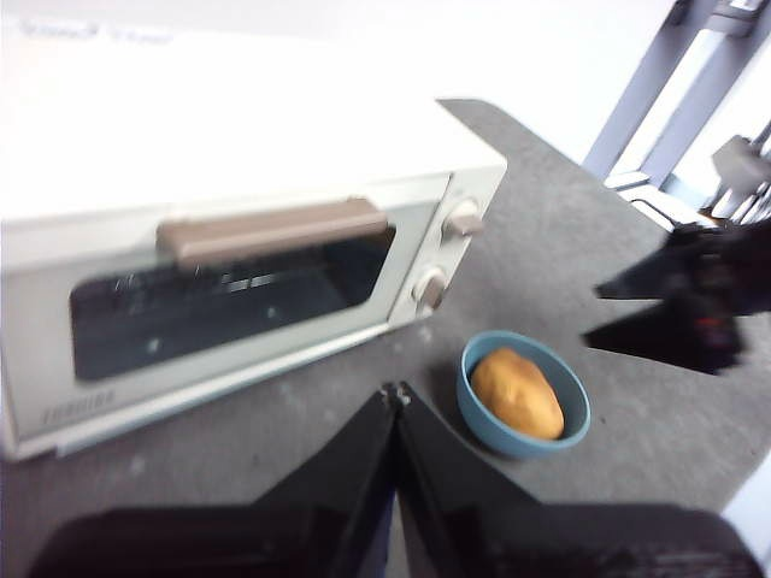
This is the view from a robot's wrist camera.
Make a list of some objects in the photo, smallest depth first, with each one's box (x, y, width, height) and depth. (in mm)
white toaster oven: [0, 22, 506, 437], 292 mm
blue bowl: [457, 330, 133, 129], 498 mm

